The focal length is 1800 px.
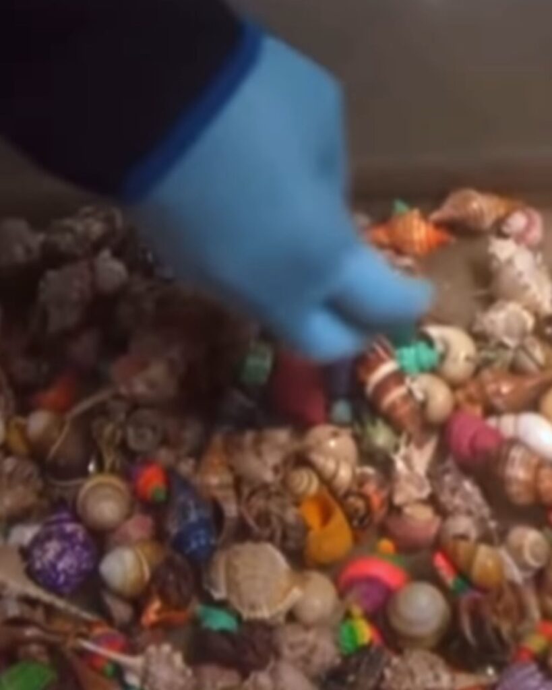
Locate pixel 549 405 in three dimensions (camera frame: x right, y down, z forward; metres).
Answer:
(0.14, 0.03, 0.95)

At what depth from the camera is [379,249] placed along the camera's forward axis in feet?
3.31

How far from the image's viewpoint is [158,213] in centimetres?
51

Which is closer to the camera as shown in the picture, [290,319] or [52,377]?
[290,319]

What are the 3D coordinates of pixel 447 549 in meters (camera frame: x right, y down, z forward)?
(0.09, 0.10, 0.91)

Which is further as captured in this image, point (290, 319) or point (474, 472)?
point (474, 472)

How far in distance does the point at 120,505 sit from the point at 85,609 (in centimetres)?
6

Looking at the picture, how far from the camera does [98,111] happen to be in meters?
0.50

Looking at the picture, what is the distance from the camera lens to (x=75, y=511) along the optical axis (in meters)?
0.93

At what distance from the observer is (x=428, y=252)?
1.03m

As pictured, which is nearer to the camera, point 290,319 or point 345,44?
point 290,319

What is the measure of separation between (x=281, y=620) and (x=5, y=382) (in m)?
0.21

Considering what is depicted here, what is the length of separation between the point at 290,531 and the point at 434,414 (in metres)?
0.11

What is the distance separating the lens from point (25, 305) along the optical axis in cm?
101

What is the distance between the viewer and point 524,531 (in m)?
0.91

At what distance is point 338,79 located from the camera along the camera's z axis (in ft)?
3.33

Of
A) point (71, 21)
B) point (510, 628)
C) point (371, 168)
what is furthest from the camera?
point (371, 168)

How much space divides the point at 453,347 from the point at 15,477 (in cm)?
24

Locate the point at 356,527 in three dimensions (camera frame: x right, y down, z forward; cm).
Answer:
(4, 9, 92)

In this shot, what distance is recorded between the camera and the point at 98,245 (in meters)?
1.00

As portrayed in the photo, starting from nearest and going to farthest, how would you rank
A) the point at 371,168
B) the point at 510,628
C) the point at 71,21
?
the point at 71,21, the point at 510,628, the point at 371,168

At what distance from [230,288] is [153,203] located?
0.12 feet

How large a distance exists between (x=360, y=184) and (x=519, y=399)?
17 cm
